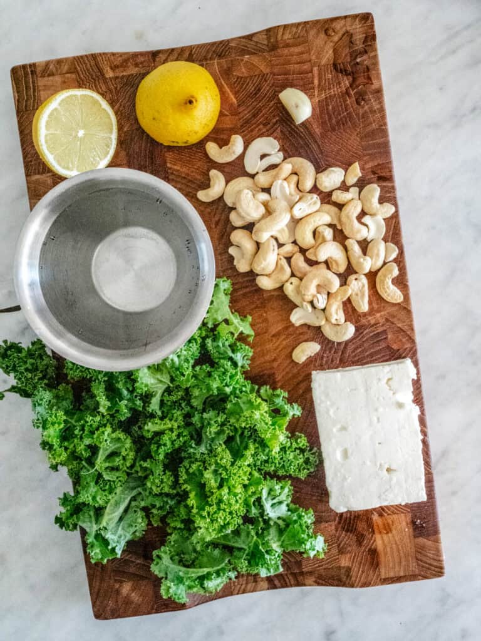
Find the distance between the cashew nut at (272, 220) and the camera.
665 mm
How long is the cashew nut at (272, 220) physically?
34 mm
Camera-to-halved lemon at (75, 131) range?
662 mm
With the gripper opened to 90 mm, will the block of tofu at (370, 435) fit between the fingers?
yes
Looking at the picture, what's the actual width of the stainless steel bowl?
131 mm
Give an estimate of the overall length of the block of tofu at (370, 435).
98 mm
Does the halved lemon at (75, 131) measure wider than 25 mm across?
yes
